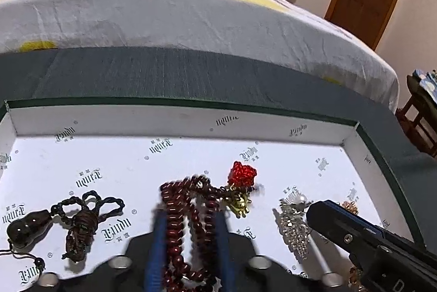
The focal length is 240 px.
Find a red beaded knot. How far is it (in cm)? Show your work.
Position in the image: (243, 173)
Opposite edges: (229, 172), (254, 180)
Size in pixels = sqrt((254 - 229)^2 + (180 - 172)^2) = 26 px
Actual size: about 1.8 cm
Distance from the camera = focal length * actual size / size in pixels = 240 * 1.8 / 26 = 16.6 cm
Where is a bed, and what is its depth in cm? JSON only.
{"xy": [122, 9], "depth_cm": 31.1}
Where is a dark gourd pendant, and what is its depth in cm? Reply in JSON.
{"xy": [29, 229], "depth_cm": 10.6}
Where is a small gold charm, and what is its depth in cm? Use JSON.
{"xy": [239, 204], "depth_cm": 15.4}
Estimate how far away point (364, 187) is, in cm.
19.2
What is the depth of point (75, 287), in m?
0.07
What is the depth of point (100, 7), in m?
0.30
